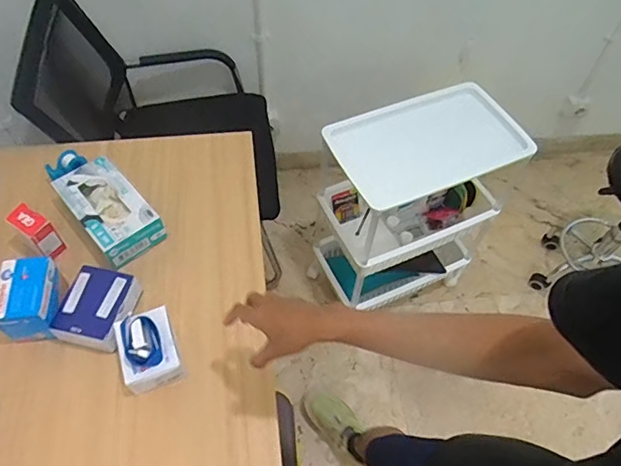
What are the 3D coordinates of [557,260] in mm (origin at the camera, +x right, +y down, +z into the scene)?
(863, 95, 1726)

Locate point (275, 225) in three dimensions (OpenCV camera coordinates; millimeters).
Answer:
(-125, -28, 1750)

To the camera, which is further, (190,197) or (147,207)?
(190,197)

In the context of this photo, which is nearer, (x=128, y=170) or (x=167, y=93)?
(x=128, y=170)

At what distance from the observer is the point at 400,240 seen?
1.385 metres

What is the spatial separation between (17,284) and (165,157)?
15.04 inches

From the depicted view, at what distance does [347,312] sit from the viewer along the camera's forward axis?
52.0 centimetres

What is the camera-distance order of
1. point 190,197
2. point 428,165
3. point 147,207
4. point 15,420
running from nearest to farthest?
point 15,420 → point 147,207 → point 190,197 → point 428,165

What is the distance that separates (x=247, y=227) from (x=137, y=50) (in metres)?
0.815

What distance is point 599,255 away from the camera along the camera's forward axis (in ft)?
5.295

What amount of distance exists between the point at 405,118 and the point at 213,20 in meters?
0.633

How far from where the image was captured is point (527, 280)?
5.621ft

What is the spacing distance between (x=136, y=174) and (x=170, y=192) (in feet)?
0.306

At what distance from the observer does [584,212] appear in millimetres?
1842

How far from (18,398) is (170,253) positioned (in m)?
0.320

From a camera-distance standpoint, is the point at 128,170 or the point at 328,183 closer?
the point at 128,170

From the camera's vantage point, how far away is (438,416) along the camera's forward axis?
1399mm

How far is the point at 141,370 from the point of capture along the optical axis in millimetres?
711

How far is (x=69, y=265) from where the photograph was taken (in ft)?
2.869

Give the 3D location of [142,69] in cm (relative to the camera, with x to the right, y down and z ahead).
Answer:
(-50.1, -48.8, 147.2)

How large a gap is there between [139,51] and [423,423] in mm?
1350

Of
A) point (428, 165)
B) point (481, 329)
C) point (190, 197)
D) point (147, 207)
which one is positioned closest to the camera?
point (481, 329)

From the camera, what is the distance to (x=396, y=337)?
50.3 cm
